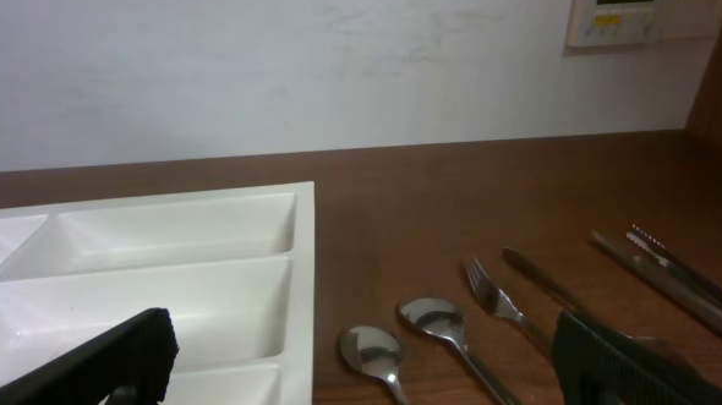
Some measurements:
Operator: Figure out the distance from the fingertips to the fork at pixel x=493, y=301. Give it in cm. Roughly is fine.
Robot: 26cm
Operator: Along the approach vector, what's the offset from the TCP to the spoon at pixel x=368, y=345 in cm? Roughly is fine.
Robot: 15cm
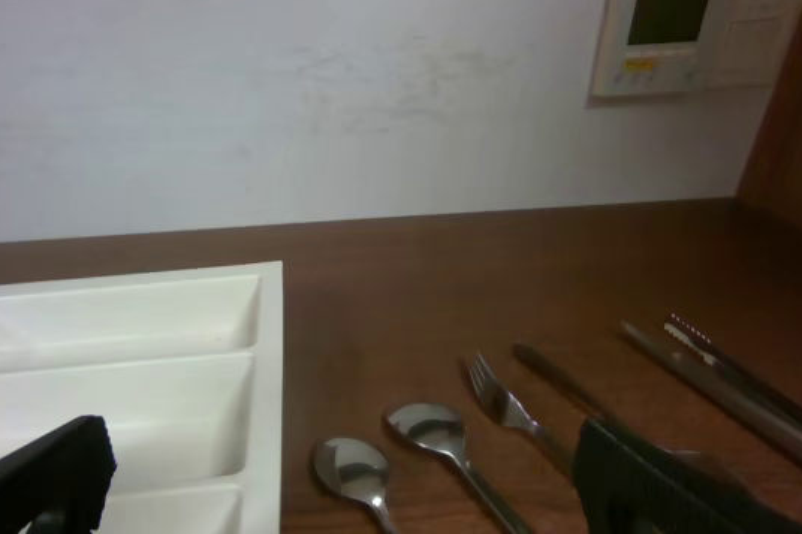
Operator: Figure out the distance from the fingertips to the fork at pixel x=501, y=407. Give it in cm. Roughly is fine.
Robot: 27cm
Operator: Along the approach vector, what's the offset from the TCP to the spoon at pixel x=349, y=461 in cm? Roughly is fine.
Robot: 15cm
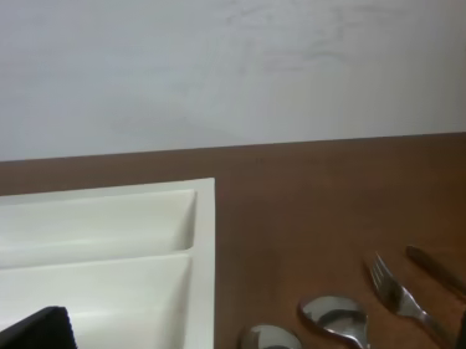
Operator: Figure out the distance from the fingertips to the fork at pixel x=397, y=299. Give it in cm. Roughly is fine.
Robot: 27cm
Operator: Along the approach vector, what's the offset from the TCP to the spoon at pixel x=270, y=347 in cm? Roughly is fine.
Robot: 15cm
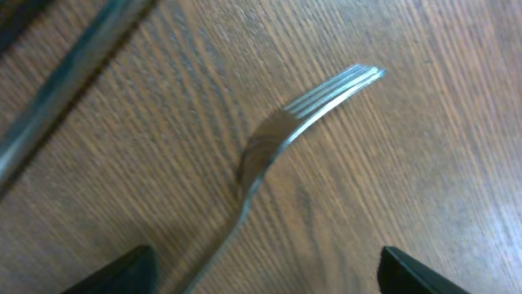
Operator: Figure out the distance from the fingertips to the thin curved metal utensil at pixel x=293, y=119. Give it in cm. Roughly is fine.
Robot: 5cm
